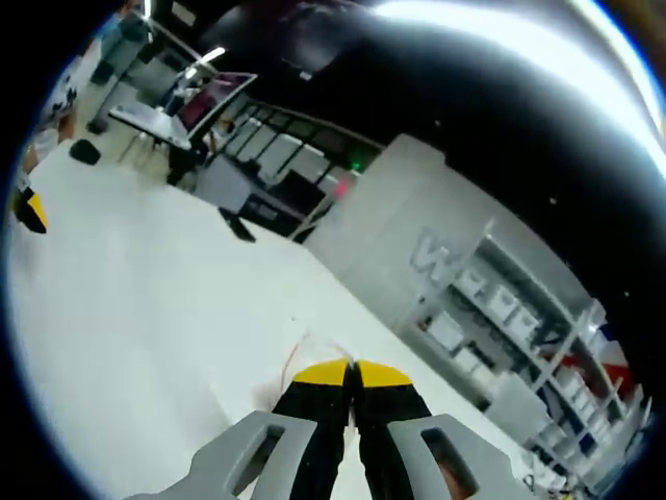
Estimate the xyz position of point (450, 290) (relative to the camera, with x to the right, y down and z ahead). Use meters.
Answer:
(1.206, 0.375, 2.372)

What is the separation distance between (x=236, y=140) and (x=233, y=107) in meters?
0.89

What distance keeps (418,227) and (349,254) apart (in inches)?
38.80

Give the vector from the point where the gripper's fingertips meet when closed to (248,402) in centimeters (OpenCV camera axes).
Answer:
(-12.6, 11.1, 6.7)

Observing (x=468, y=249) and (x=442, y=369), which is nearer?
(x=442, y=369)

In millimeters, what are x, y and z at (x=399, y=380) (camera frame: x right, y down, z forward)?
(22, 53, 83)

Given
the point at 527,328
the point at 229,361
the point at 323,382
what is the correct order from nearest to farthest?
the point at 323,382 < the point at 229,361 < the point at 527,328

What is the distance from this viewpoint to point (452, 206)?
257.5 centimetres

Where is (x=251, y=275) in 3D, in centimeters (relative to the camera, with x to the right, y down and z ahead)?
(-22.0, 4.0, 47.0)

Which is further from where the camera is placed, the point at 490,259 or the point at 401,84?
the point at 401,84

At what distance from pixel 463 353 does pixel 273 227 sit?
2679mm

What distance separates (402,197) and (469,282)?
1448 millimetres

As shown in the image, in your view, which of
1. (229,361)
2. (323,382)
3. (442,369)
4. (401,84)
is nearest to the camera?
(323,382)

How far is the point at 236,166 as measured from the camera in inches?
92.02

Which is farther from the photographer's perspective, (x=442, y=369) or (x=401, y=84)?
(x=401, y=84)

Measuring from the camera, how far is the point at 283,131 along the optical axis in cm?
420.4

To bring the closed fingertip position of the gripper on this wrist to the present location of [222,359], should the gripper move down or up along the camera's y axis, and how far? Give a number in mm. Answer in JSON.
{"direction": "down", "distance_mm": 72}

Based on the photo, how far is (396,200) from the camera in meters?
2.85

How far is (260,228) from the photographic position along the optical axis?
825 millimetres

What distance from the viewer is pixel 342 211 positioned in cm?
310.6

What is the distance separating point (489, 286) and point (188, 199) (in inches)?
102.74

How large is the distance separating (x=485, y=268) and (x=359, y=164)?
8.581 feet

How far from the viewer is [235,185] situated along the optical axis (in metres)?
2.16

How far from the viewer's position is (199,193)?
244.8 centimetres

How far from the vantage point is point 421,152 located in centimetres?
284.3

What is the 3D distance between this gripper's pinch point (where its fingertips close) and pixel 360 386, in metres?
0.04

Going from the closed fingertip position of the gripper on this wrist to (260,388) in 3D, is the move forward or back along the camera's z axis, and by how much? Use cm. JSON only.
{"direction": "forward", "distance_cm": 10.1}
